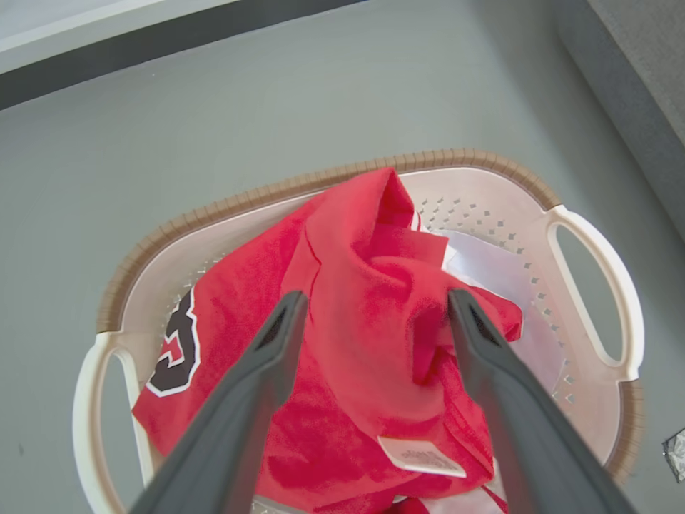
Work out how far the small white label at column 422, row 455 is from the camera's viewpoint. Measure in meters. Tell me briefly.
About 0.140m.

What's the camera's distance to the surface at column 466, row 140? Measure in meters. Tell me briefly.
That's 0.407m.

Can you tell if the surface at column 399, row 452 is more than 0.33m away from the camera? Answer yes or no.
no

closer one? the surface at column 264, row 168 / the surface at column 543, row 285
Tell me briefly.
The surface at column 543, row 285, it seems.

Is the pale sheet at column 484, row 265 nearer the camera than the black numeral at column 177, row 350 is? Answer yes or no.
no

